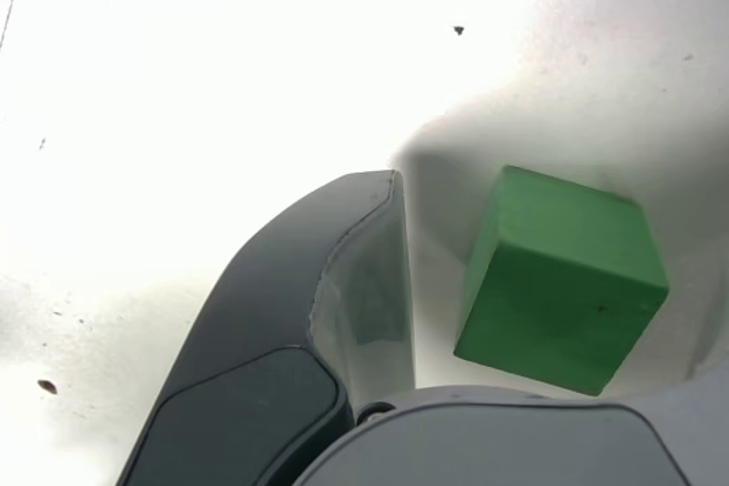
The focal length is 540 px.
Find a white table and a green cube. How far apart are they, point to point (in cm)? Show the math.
White table: pixel (170, 62), depth ≈ 15.6 cm
Green cube: pixel (561, 284), depth ≈ 12.1 cm
Offset across the image ≈ 12.1 cm
Depth offset = 15.6 - 12.1 = 3.5 cm
Total distance = √(offset across the image² + depth offset²) = √(12.1² + 3.5²) = 12.6 cm
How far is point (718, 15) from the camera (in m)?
0.122
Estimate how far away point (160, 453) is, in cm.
6.5
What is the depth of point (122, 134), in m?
0.174
